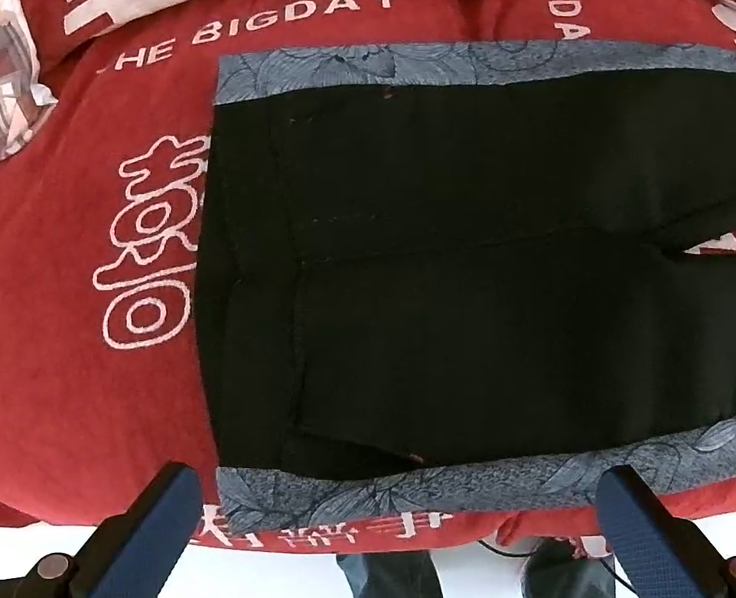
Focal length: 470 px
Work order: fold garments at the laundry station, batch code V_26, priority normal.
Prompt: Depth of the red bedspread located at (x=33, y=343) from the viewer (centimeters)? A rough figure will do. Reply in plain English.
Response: I'd say 34 centimeters.

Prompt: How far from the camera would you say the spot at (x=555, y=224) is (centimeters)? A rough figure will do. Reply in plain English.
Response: 30 centimeters.

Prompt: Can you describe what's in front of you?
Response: A dark pair of trousers is laid out on a grey floral cloth, which rests on a red fabric surface with white lettering. Two gripper fingers reach in from the bottom corners, and part of a person's legs or feet seems to show at the bottom edge.

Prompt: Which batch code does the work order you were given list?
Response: The work order lists batch code V_26.

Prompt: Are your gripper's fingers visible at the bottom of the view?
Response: Yes, both of my gripper's fingers can be seen near the bottom corners.

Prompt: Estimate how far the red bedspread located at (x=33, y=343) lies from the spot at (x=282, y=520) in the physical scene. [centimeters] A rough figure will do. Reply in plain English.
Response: Somewhere around 27 centimeters.

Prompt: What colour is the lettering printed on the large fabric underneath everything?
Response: The lettering is white.

